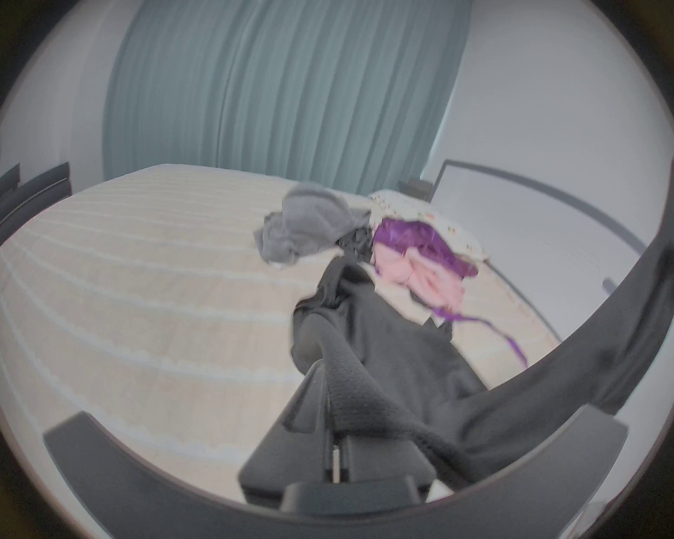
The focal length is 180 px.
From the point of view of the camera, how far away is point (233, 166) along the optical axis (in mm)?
1237

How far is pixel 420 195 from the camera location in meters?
1.25

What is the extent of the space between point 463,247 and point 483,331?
1.613 feet

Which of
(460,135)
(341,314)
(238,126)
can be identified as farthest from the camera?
(238,126)

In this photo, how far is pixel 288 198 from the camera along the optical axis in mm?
367

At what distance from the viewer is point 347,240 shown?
434mm

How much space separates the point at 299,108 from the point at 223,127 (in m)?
0.61

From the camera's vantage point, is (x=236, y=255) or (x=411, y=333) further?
(x=236, y=255)

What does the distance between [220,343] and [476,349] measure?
0.40m

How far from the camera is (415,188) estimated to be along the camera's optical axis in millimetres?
1286

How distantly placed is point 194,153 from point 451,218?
198.7cm

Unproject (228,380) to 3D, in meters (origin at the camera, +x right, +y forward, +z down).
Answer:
(-0.106, 0.146, 0.110)

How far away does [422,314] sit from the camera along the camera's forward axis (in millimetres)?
312

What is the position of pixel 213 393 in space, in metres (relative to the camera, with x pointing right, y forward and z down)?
(-0.116, 0.131, 0.118)

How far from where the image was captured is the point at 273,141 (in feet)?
3.85

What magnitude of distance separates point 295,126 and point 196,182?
911mm

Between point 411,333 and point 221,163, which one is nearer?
point 411,333

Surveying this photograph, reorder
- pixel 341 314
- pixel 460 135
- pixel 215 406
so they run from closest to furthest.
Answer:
1. pixel 215 406
2. pixel 341 314
3. pixel 460 135

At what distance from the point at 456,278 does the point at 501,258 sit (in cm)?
53.0

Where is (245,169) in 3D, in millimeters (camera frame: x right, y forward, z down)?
(-737, 1268, -808)

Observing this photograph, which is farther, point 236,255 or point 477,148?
point 477,148

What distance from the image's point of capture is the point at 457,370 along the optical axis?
0.688 ft

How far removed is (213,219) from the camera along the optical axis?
15.31 inches
